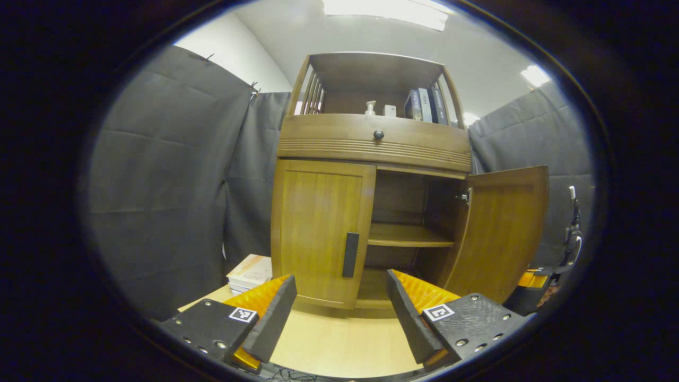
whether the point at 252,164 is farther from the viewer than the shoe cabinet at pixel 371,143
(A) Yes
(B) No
A
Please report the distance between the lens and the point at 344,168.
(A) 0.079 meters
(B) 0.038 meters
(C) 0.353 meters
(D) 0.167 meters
C
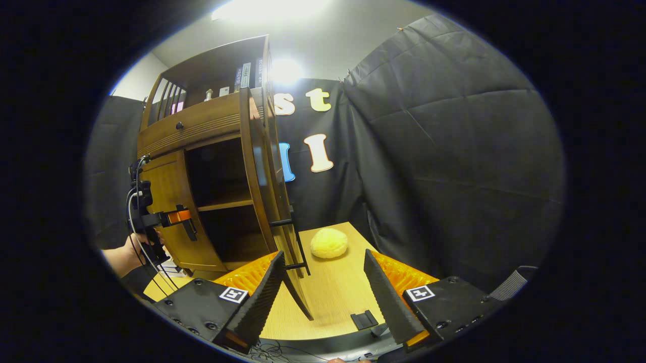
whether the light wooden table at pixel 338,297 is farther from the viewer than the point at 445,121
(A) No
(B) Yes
A
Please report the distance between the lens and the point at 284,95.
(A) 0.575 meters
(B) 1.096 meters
B
